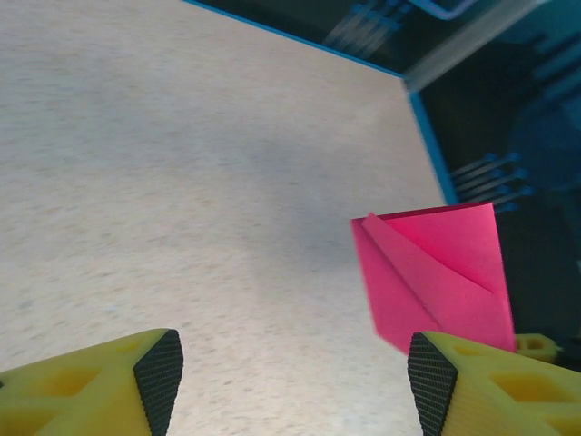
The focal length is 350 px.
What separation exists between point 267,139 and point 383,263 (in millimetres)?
310

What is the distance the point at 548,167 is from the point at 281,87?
52.1cm

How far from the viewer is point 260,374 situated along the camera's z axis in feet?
1.260

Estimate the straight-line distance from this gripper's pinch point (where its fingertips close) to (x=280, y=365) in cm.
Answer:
33.7

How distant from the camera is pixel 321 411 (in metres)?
0.412

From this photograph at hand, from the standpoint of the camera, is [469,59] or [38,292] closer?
[38,292]

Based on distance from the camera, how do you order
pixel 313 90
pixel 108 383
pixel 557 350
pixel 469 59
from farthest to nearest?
pixel 469 59 → pixel 313 90 → pixel 557 350 → pixel 108 383

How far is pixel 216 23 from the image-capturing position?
532mm

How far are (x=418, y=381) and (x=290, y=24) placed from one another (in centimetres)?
67.9

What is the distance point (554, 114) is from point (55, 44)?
31.24 inches

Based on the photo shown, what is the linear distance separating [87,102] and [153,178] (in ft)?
0.348

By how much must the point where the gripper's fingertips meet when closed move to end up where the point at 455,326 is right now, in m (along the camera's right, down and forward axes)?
(0.109, 0.039, 0.141)

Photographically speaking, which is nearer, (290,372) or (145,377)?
(145,377)

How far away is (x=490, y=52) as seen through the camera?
73.4 cm

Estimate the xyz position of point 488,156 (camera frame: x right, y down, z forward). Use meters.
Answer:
(0.421, -0.129, 0.744)

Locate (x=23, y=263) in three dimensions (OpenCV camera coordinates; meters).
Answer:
(-0.228, 0.040, 0.299)

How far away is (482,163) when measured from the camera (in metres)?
0.754

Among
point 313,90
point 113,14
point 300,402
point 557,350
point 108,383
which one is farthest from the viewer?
point 313,90

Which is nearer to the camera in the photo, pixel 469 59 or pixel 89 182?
pixel 89 182

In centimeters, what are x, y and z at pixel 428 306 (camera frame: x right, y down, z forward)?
(9.4, 6.1, 24.0)

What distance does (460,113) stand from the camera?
0.789 metres

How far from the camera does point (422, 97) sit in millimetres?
863

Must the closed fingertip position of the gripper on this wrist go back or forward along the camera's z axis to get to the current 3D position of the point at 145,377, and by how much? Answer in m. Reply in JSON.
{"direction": "back", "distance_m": 0.018}

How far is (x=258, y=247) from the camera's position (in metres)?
0.439

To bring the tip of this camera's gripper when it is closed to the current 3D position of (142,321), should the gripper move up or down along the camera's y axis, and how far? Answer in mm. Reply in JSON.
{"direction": "down", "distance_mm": 65}

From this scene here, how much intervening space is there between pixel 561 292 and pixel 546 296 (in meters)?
0.026

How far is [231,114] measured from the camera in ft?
1.596
